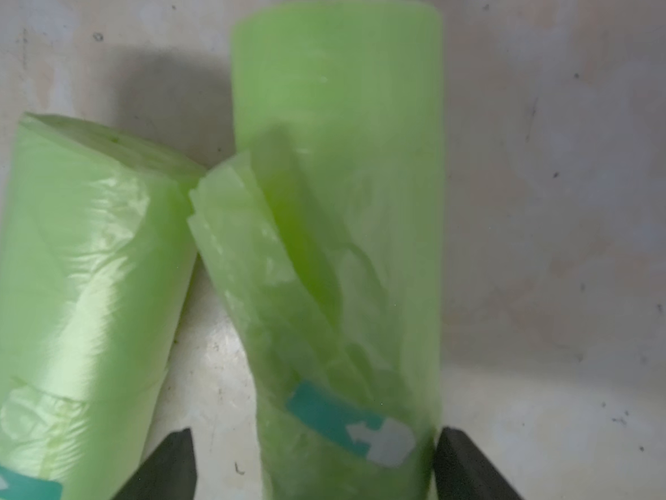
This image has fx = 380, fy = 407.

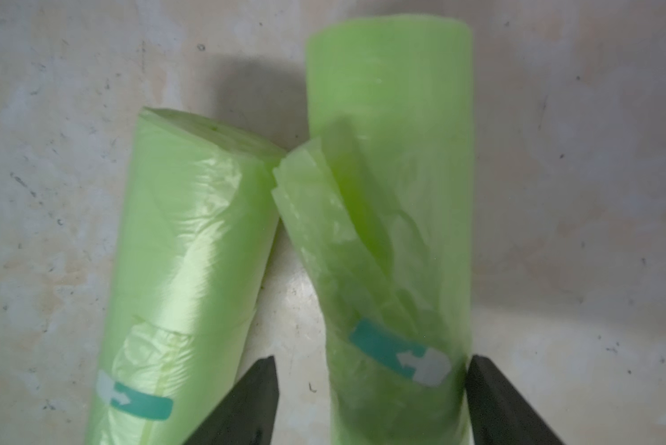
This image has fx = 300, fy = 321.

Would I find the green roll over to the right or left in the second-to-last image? left
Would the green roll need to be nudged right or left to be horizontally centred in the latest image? right
